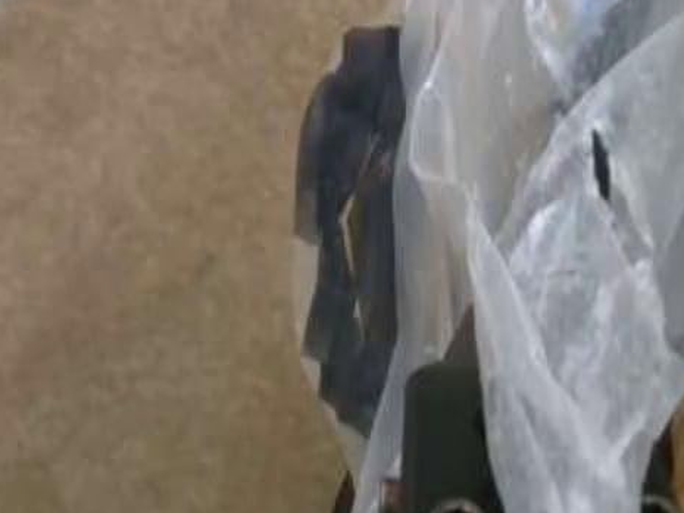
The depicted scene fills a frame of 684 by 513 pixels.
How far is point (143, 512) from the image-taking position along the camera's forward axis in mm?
349

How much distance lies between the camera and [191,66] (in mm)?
497

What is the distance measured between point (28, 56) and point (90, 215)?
10.5cm

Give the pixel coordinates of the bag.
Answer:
(574,381)

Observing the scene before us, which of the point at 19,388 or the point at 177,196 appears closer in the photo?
the point at 19,388

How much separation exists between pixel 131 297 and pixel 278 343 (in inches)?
3.16

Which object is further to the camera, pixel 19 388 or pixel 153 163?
pixel 153 163

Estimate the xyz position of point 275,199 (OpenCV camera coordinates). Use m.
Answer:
(-0.038, -0.025, 0.451)

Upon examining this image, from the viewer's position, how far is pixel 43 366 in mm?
379

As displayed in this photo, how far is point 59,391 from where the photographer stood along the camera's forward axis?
0.374 meters

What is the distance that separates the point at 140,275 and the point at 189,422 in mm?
75

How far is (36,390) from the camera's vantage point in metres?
0.373

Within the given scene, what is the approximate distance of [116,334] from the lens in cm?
39.3

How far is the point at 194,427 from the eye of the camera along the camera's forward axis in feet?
1.221

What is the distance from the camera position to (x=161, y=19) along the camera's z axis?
514 mm

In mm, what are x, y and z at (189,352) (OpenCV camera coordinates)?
(-79, 39, 392)
